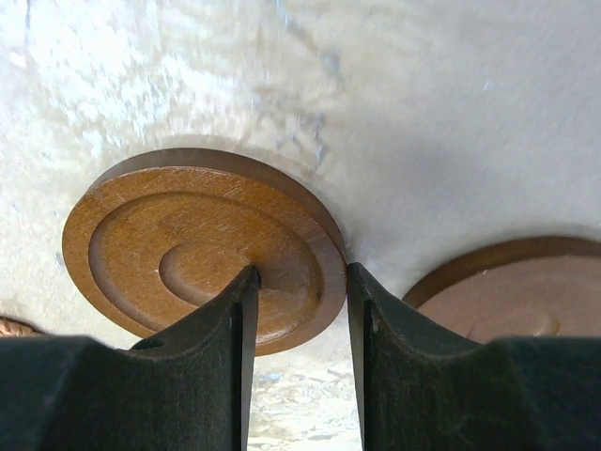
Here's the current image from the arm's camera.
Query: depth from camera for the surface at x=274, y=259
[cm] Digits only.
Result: 14.1
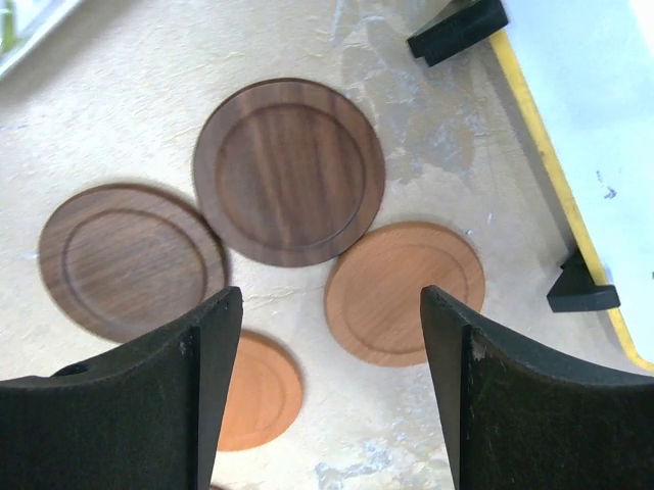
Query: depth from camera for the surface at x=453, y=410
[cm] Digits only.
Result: 11.0
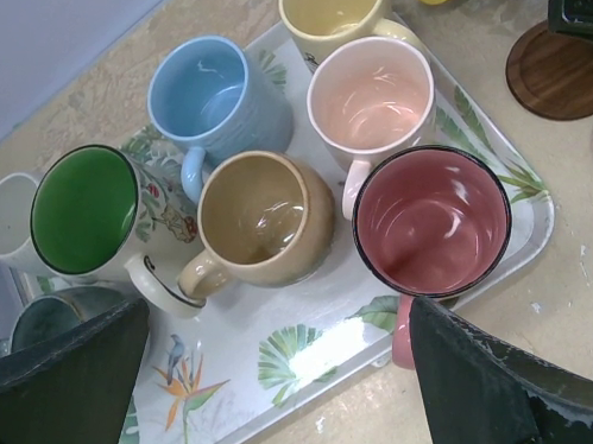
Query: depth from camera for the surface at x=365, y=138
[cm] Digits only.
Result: 39.8
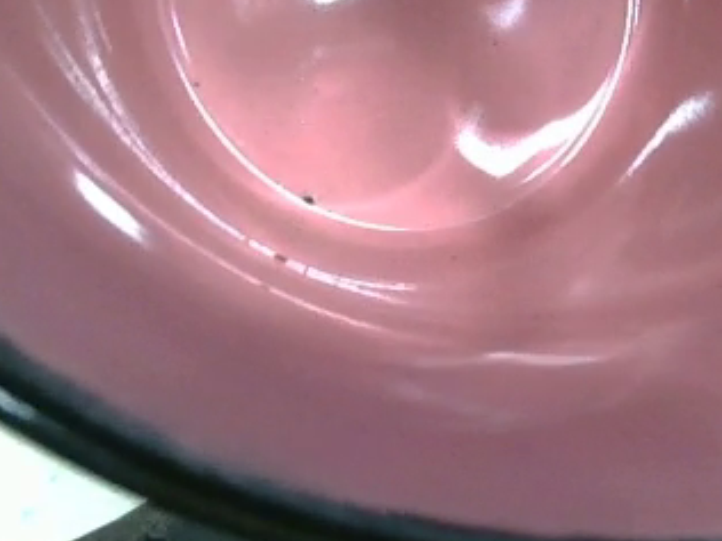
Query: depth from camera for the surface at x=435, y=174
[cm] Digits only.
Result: 14.7
